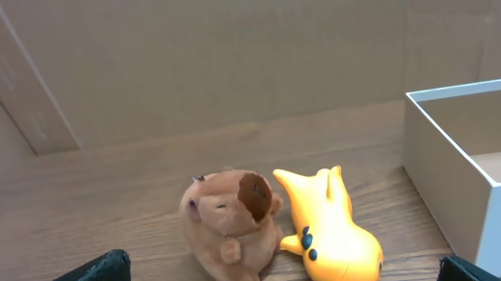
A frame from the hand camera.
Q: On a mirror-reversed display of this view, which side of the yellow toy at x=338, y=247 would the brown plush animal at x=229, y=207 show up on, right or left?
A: right
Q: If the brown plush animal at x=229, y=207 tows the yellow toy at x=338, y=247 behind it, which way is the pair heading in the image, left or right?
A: left
